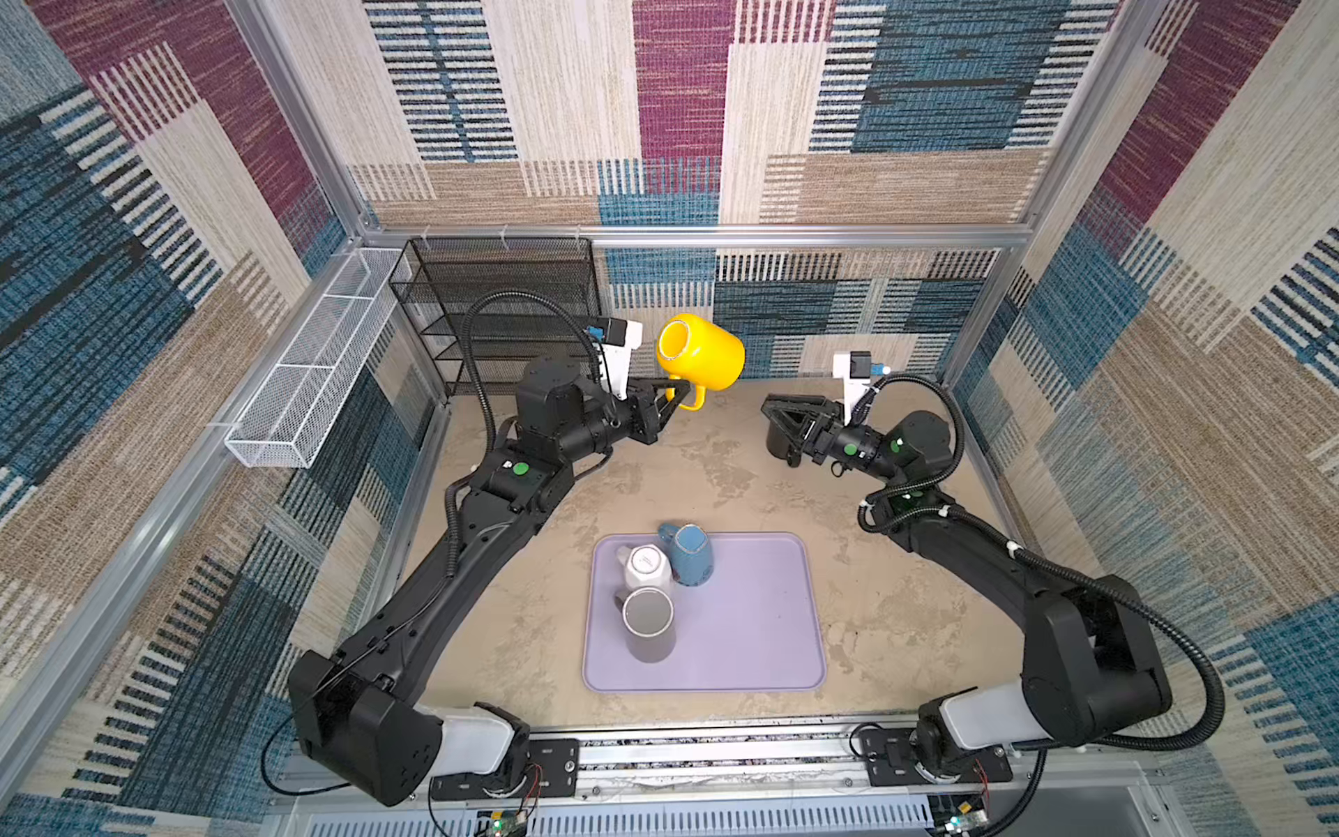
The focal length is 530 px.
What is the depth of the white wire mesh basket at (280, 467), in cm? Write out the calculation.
True span ≈ 7.5 cm
Opposite edges: (250, 466), (311, 468)
Apparent span = √((311 - 250)² + (468 - 466)²) = 61 px
Distance = focal length · true span / apparent span = 530 · 7.5 / 61 = 65.2 cm
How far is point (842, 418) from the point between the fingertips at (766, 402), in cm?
10.5
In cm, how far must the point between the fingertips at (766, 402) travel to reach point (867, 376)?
13.5
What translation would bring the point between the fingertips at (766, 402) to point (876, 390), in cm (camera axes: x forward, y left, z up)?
-5.5, -13.1, 1.2
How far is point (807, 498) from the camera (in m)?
1.039
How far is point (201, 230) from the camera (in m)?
0.641
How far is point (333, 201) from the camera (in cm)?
88.5
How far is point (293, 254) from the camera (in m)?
0.803
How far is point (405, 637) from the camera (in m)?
0.423
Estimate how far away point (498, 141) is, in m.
0.843
